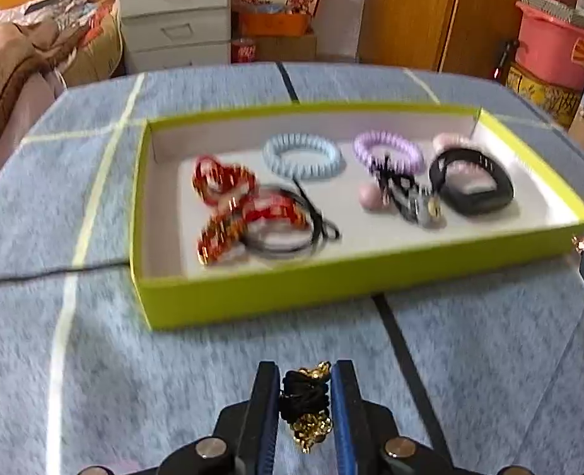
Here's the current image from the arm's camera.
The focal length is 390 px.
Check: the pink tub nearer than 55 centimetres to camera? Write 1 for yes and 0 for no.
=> 0
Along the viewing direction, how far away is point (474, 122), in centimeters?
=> roughly 31.0 centimetres
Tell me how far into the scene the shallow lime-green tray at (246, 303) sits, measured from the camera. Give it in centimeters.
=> roughly 16.5 centimetres
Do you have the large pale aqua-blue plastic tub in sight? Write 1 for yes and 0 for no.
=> 0
